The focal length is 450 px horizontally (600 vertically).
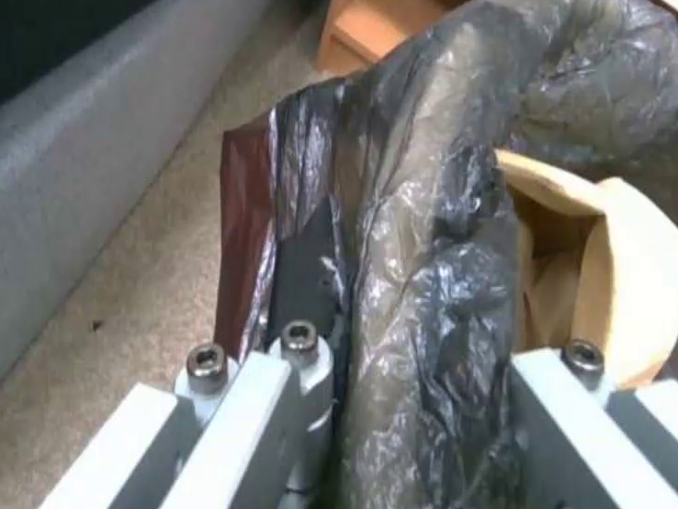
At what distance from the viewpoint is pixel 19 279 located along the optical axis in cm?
32.0

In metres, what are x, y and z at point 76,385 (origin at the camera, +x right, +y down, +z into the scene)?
(-0.228, 0.086, 0.378)

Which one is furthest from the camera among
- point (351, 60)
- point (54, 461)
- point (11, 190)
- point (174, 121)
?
point (351, 60)

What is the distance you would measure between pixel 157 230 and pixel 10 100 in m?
0.21

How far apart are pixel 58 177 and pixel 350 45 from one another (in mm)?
419

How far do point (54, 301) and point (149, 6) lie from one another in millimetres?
210

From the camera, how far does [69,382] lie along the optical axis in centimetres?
37.7

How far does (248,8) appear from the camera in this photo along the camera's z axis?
0.57 meters

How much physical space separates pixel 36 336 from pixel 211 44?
285 mm

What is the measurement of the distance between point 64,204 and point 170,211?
0.15 m

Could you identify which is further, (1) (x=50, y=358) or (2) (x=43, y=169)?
(1) (x=50, y=358)

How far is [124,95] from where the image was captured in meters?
0.36

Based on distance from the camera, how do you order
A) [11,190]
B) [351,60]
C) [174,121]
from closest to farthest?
[11,190]
[174,121]
[351,60]

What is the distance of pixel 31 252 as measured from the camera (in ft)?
1.05

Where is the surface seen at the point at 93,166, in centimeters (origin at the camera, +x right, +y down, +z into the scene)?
(-20.1, -5.4, 35.4)

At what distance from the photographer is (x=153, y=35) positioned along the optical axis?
0.36 metres

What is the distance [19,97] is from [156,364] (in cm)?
20.9

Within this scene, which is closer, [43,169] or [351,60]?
[43,169]

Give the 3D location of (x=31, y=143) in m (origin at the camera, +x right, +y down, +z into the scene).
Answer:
(-0.201, -0.054, 0.279)

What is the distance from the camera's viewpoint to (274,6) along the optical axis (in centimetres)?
68.2

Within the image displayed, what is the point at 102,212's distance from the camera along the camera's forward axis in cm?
39.9

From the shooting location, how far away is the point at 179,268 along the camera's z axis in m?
0.46

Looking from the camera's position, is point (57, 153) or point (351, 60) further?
point (351, 60)
